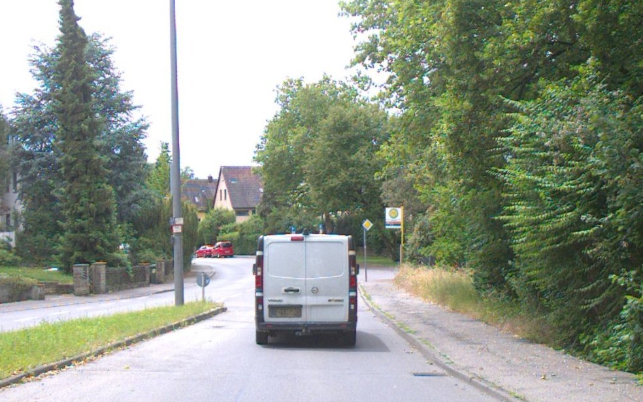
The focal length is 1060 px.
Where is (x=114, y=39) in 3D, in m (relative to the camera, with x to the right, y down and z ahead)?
(-13.03, -9.69, 66.92)

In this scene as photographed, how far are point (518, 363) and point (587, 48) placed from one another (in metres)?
5.93

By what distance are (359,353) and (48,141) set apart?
50.4 metres

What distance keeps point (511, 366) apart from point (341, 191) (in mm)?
63307

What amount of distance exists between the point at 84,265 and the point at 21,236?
17.6 meters

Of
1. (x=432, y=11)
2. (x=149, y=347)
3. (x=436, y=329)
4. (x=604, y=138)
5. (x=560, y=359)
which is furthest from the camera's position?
(x=432, y=11)

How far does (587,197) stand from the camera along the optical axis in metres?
15.0

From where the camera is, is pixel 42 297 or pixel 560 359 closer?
pixel 560 359

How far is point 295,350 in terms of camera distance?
715 inches

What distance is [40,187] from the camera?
6380 cm

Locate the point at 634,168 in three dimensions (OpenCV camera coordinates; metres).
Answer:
(4.12, -0.40, 13.94)

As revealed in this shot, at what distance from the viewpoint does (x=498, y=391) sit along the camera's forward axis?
11935 mm

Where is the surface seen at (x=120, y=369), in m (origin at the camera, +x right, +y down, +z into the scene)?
(-2.77, 2.21, 14.47)

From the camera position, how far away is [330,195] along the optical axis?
78.3 m

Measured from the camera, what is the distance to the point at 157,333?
20903mm

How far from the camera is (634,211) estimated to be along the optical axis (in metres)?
13.6

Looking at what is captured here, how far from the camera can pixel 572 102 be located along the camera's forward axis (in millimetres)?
17485

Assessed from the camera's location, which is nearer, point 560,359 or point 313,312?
point 560,359

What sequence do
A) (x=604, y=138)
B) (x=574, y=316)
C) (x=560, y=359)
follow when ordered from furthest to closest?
(x=574, y=316) → (x=560, y=359) → (x=604, y=138)

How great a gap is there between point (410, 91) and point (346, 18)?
14.5 ft

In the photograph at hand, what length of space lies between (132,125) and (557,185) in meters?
52.4

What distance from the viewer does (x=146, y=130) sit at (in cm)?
6591

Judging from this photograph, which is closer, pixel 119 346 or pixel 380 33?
pixel 119 346
